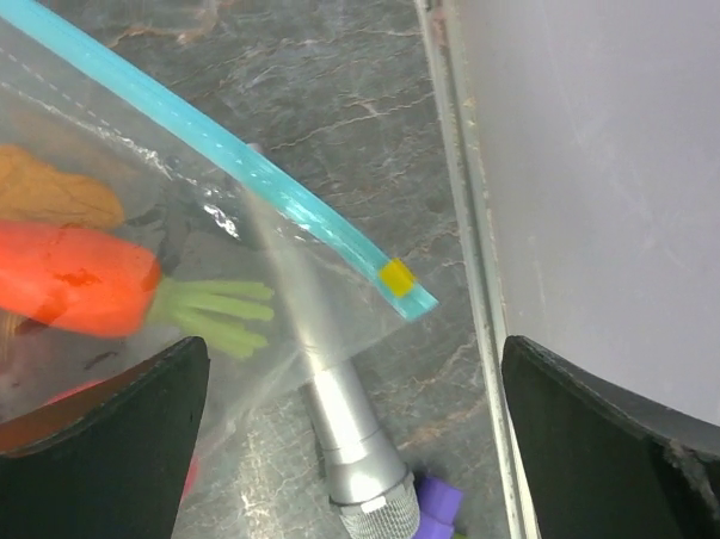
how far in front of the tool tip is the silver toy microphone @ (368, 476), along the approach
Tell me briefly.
1.5 cm or so.

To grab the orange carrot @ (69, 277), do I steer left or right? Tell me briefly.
I'm going with left.

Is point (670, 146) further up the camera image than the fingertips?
Yes.

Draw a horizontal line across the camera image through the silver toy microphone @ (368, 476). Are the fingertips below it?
No.

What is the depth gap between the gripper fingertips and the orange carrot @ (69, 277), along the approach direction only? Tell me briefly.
The orange carrot @ (69, 277) is 4.1 cm ahead.

